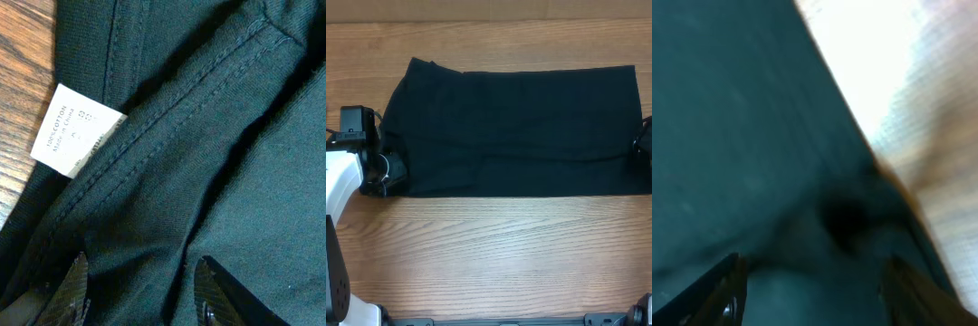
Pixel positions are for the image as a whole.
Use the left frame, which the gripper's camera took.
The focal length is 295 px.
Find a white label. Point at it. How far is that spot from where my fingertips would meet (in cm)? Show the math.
Where the fingertips would meet: pixel (140, 267), depth ≈ 9.5 cm
White label: pixel (75, 128), depth ≈ 9.8 cm
Ahead = object depth − fingertip depth = 9.8 − 9.5 = 0.3 cm
Right of the fingertips ≈ -2.2 cm
Down from the fingertips ≈ -4.5 cm
Straight-line distance = √(ahead² + right² + down²) = √(0.3² + (-2.2)² + (-4.5)²) = 5.0 cm
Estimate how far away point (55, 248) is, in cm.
10.5
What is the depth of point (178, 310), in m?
0.123
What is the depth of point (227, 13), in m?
0.101
